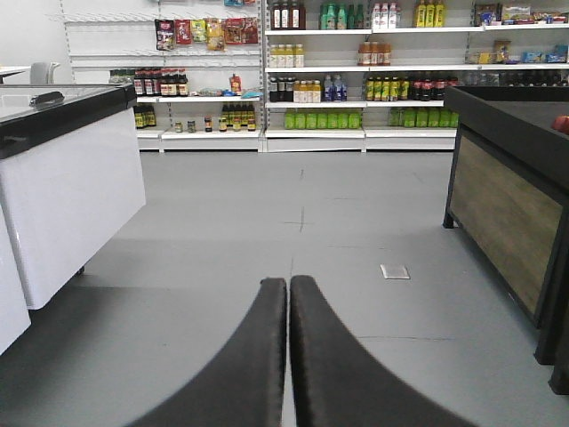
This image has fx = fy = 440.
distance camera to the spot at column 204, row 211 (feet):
8.9
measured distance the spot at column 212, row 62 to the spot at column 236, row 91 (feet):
1.1
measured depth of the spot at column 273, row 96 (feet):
13.0
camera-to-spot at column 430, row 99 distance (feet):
12.7
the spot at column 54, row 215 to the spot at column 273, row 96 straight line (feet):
9.5
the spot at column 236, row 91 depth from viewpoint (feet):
13.5
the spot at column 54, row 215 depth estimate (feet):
4.2
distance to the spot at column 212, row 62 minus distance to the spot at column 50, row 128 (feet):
9.4
